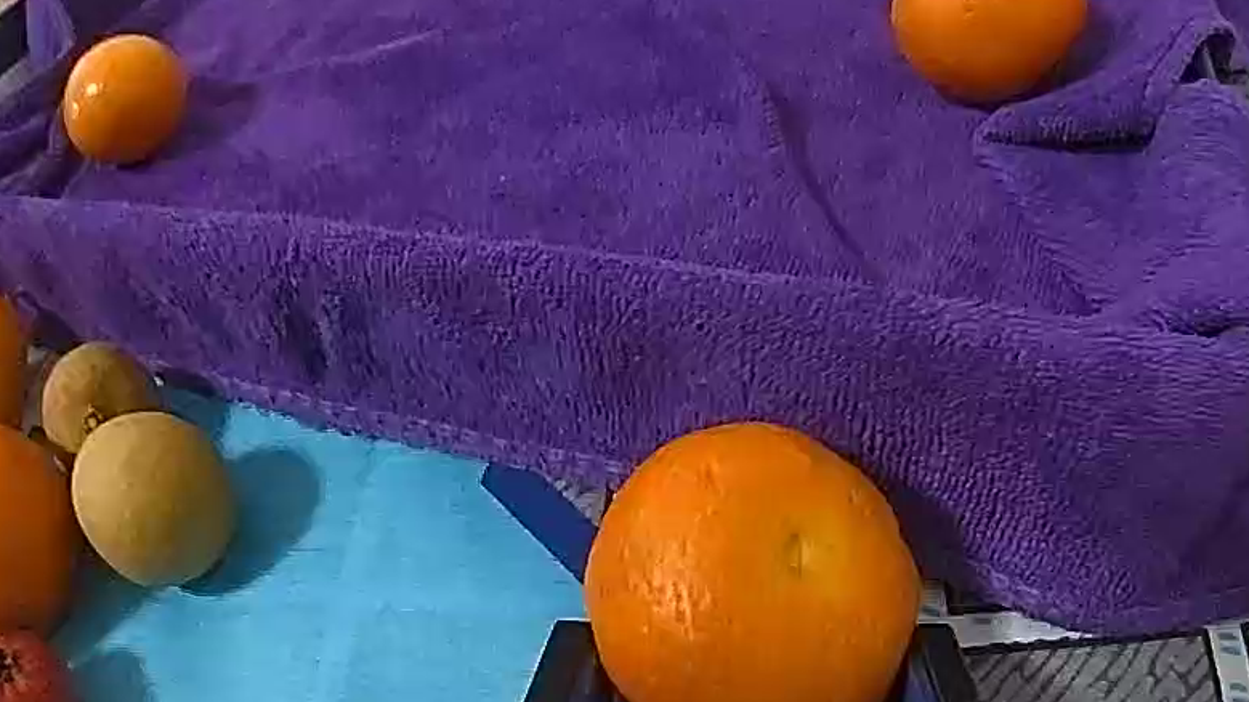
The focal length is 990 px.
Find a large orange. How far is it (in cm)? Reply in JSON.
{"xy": [754, 585], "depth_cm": 10.1}
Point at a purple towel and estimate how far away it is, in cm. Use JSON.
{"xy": [558, 159], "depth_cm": 19.6}
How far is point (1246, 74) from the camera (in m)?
0.22
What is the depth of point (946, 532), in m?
0.13
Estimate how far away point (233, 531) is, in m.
0.14
